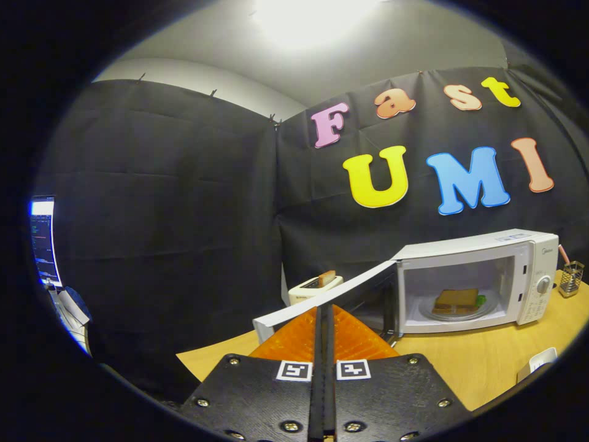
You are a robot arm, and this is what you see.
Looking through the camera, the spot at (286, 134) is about 1190 millimeters away.
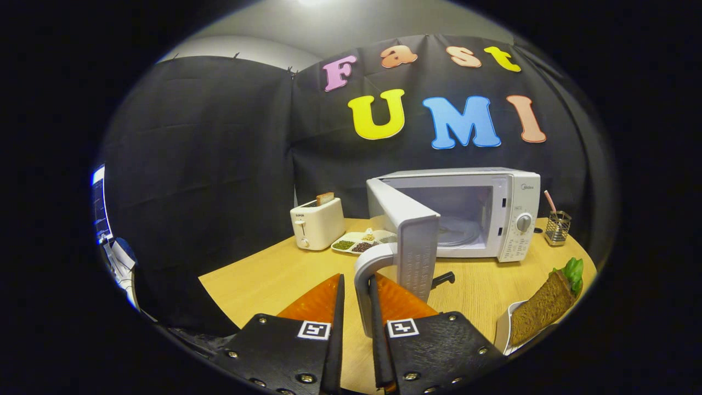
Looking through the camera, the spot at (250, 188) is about 836 millimeters away.
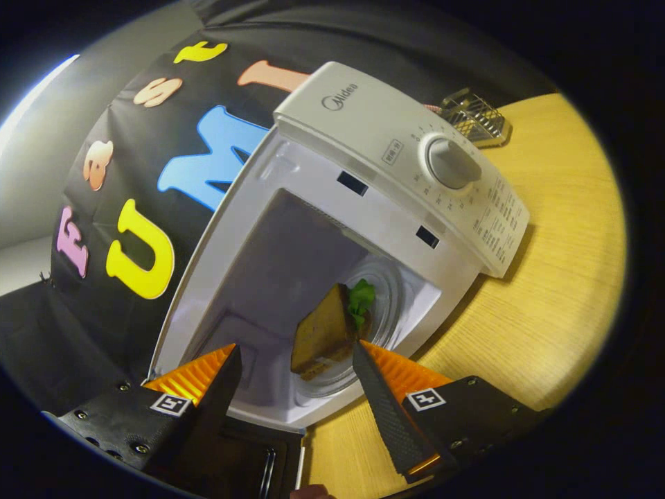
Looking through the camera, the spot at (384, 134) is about 126 millimeters away.
